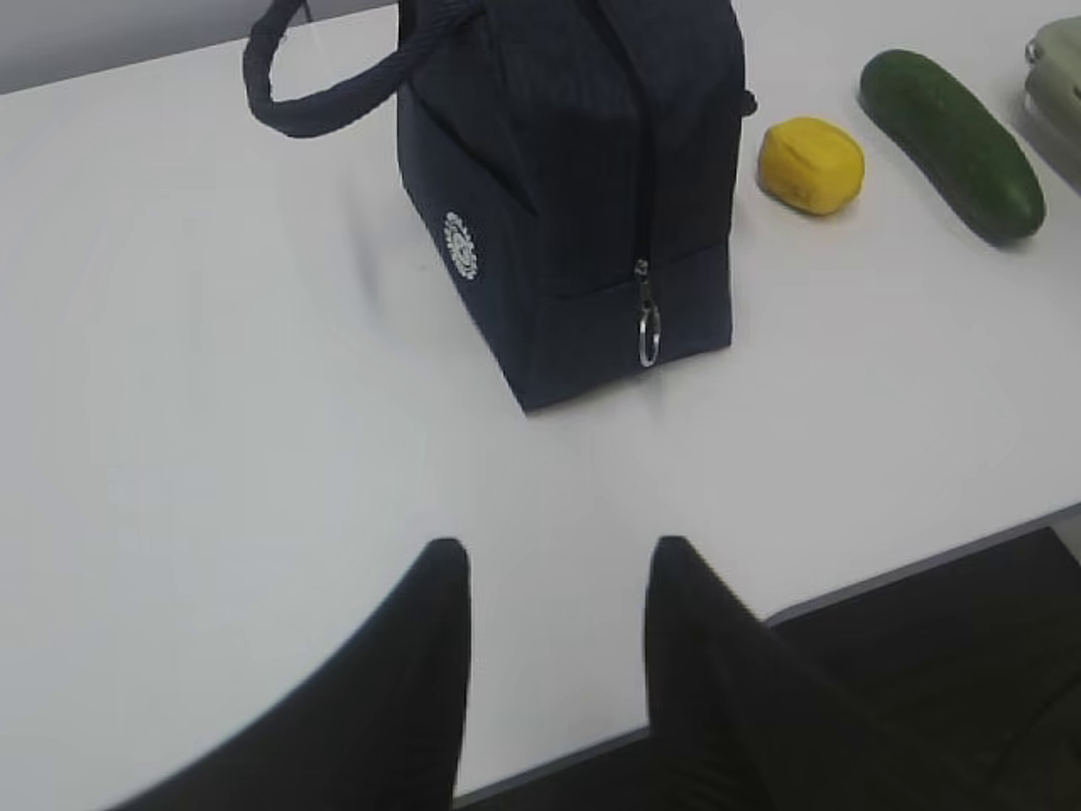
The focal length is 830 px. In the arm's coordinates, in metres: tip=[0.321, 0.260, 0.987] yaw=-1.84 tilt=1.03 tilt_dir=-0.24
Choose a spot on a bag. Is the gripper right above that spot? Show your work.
Bag: at (575, 188)
Going straight down, the gripper lands: below the image
Error right in the image ≈ 0.006 m
Error up in the image ≈ 0.235 m
Image right, in the arm's axes = (cos(yaw), sin(yaw)) = (cos(-1.84), sin(-1.84)) = (-0.266, -0.964)
Image up, in the arm's axes = (-sin(yaw), cos(yaw)) = (0.964, -0.266)
Move = error right × image right + error up × image up = 0.006 × (-0.266, -0.964) + 0.235 × (0.964, -0.266) = (0.225, -0.068) m
Target = tip + move = (0.321, 0.260) + (0.225, -0.068) = (0.546, 0.192) m
Length of the move = √(0.225² + (-0.068)²) = 0.235 m
Lined up (within 0.02 m)? 0.235 ≥ 0.02, so no
